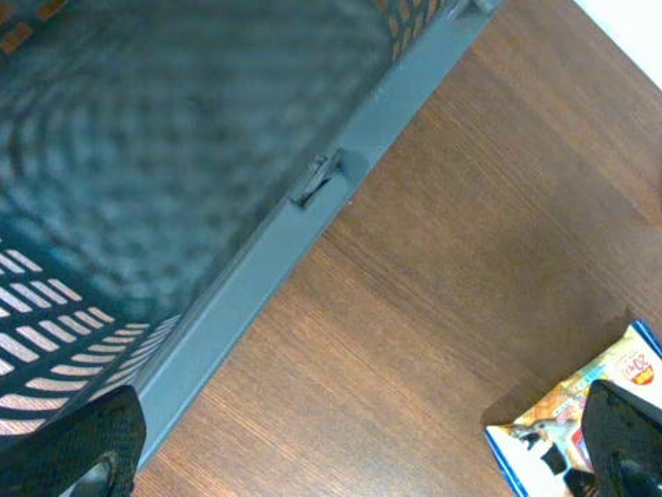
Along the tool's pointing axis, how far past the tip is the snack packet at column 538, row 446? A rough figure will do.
23 cm ahead.
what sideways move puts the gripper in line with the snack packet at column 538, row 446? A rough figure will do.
For the snack packet at column 538, row 446: 16 cm right.
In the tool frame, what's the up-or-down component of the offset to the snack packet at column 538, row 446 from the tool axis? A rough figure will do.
Approximately 28 cm down.
